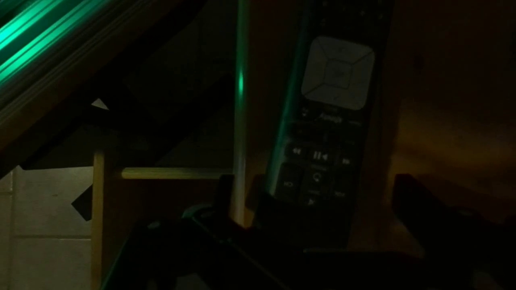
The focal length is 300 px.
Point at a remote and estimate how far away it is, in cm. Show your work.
Location: (312, 175)
Edge pixels: (283, 110), (367, 128)
Size in the image = √((367 − 283)² + (128 − 110)²) = 86 px
Physical size ≈ 4.5 cm
Distance = focal length × physical size ÷ size in the image = 300 × 4.5 ÷ 86 = 15.7 cm
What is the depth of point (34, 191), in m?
1.017
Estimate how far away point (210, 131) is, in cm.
91.7
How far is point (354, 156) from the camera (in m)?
0.153
